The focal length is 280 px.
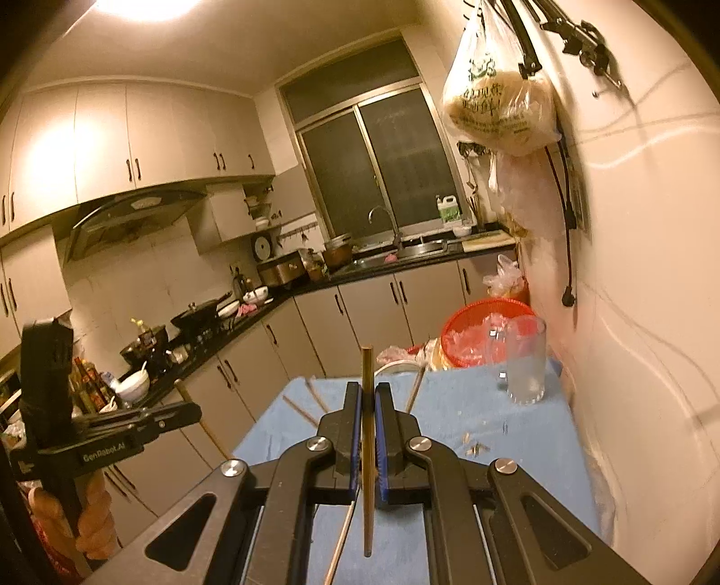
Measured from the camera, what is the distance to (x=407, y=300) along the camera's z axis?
158.5 cm

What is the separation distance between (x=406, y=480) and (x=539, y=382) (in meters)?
0.475

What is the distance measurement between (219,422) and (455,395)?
1112 mm

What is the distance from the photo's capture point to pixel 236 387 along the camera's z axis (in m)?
1.269

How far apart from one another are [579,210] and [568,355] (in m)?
0.437

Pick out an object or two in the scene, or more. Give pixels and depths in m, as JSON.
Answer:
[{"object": "wooden chopstick", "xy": [366, 364], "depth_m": 0.113}]

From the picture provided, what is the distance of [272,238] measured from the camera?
226.4 centimetres

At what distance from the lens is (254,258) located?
2183 millimetres

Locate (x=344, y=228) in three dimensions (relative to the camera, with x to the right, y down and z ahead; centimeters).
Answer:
(-16.3, -72.5, 218.2)

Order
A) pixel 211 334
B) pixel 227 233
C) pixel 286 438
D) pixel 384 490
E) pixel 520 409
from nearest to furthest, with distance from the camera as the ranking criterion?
pixel 384 490 < pixel 520 409 < pixel 286 438 < pixel 211 334 < pixel 227 233

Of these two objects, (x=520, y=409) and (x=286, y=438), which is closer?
(x=520, y=409)

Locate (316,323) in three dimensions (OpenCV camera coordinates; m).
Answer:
(-0.324, 0.039, 1.859)

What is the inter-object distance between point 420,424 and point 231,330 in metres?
1.181

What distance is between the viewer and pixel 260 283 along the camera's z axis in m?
2.131

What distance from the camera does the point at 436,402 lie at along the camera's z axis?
21.06 inches

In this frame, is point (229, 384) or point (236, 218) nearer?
point (229, 384)

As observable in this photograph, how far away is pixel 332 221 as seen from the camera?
218.5cm

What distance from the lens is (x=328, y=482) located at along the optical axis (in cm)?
6.6
